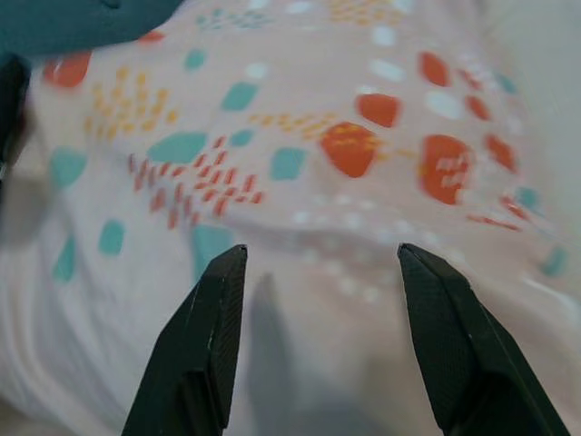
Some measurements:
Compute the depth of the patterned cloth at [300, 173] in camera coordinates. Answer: 6.5 inches
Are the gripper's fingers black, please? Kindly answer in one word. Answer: Yes
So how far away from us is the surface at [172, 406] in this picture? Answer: 2.5 inches
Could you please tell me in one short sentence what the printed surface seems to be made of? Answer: It seems to be made of soft fabric.
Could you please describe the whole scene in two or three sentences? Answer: Two black gripper fingers reach in from the bottom of the view, over a pale surface printed with orange, yellow, teal and white shapes. A dark teal object is partly visible at the top left, with something black below it at the left edge. The picture is rather blurry.
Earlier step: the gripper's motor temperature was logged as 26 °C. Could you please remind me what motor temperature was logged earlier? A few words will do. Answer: It was 26 °C.
